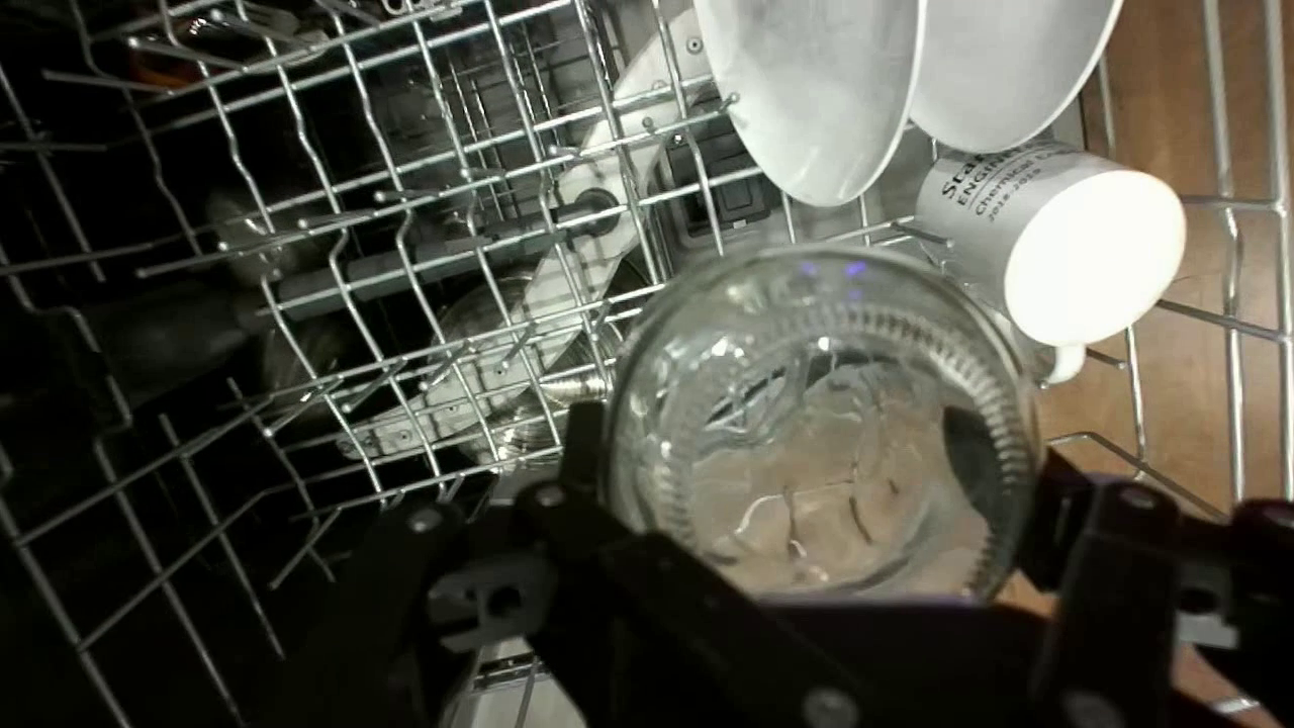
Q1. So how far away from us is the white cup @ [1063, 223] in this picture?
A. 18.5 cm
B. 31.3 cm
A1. B. 31.3 cm

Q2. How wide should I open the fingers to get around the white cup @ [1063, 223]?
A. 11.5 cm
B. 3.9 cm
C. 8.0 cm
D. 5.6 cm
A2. C. 8.0 cm

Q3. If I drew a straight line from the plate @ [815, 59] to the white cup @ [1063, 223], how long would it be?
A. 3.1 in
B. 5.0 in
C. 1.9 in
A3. B. 5.0 in

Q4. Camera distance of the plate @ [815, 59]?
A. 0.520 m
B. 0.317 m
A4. B. 0.317 m

